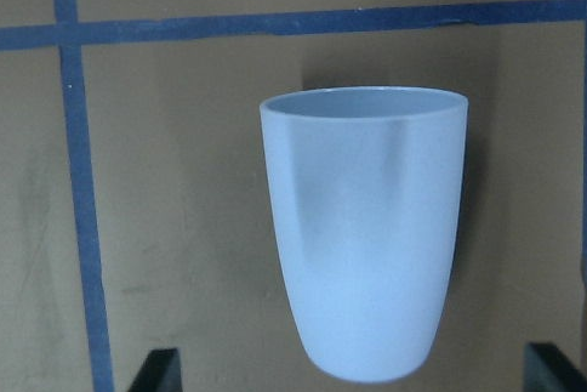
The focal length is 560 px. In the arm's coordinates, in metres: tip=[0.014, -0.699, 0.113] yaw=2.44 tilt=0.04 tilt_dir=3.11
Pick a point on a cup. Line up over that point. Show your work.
Cup: pixel (365, 160)
Where the gripper would land: (337, 307)
Offset right in the image ≈ 0.009 m
Offset up in the image ≈ 0.053 m
Image right, in the arm's axes = (cos(yaw), sin(yaw)) = (cos(2.44), sin(2.44)) = (-0.764, 0.645)
Image up, in the arm's axes = (-sin(yaw), cos(yaw)) = (-0.645, -0.764)
Move = offset right * image right + offset up * image up = 0.009 * (-0.764, 0.645) + 0.053 * (-0.645, -0.764) = (-0.041, -0.035) m
Target = tip + move = (0.014, -0.699) + (-0.041, -0.035) = (-0.027, -0.734) m
Length of the move = sqrt((-0.041)^2 + (-0.035)^2) = 0.054 m
Lined up before the move (within 0.02 m)? 0.054 >= 0.02, so no
